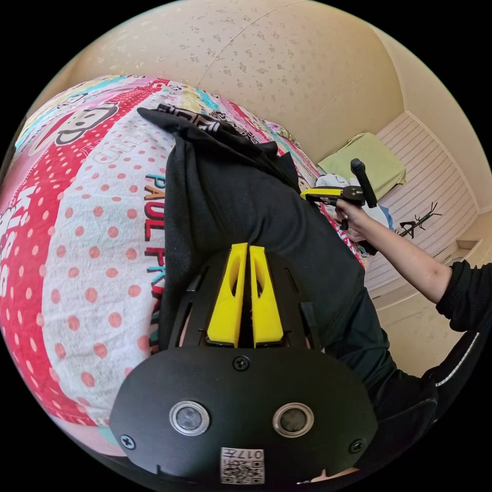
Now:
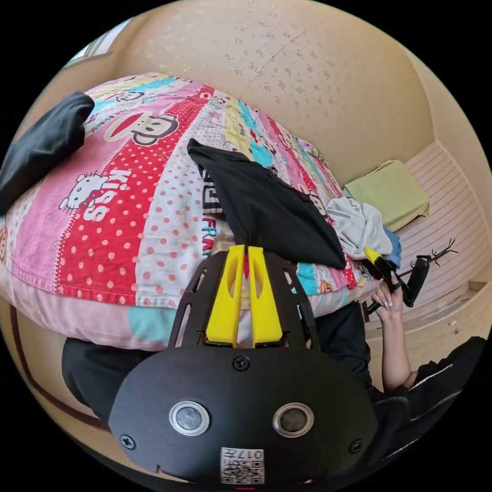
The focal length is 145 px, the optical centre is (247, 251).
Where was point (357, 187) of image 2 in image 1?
[331, 164]
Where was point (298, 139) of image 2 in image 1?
[264, 121]
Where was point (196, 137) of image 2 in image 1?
[140, 118]
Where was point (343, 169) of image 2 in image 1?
[314, 148]
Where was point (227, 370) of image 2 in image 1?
on the gripper
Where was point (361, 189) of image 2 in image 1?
[335, 165]
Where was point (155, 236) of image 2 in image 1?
[58, 316]
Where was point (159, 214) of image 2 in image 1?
[59, 259]
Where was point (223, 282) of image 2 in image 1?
moved
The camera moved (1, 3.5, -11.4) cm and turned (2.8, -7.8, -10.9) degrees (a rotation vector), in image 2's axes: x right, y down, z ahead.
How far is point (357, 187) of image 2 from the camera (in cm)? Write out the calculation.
Match in image 1: (331, 164)
Lens distortion: too large to triangulate
Depth by eye ~ 163.5 cm
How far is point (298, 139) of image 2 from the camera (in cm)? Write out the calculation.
Match in image 1: (264, 121)
Lens distortion: too large to triangulate
Depth by eye ~ 112.7 cm
